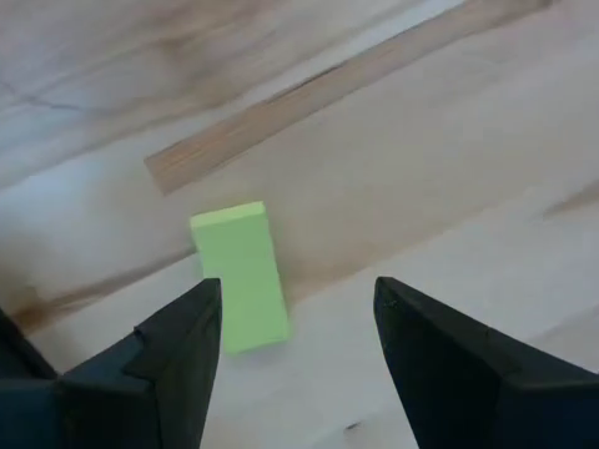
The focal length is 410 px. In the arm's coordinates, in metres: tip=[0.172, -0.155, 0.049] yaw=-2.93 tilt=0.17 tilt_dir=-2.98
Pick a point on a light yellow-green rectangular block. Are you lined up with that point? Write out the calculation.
Light yellow-green rectangular block: pixel (241, 277)
Where the gripper would land: (265, 222)
Gap right in the image ≈ -0.011 m
Gap up in the image ≈ -0.024 m
Image right, in the arm's axes = (cos(yaw), sin(yaw)) = (cos(-2.93), sin(-2.93)) = (-0.978, -0.210)
Image up, in the arm's axes = (-sin(yaw), cos(yaw)) = (0.210, -0.978)
Move = gap right * image right + gap up * image up = -0.011 * (-0.978, -0.210) + (-0.024) * (0.210, -0.978) = (0.006, 0.026) m
New position = tip + move = (0.172, -0.155) + (0.006, 0.026) = (0.178, -0.129) m
Distance to move = sqrt(0.006^2 + 0.026^2) = 0.027 m
Lined up (within 0.02 m)? 0.027 >= 0.02, so no
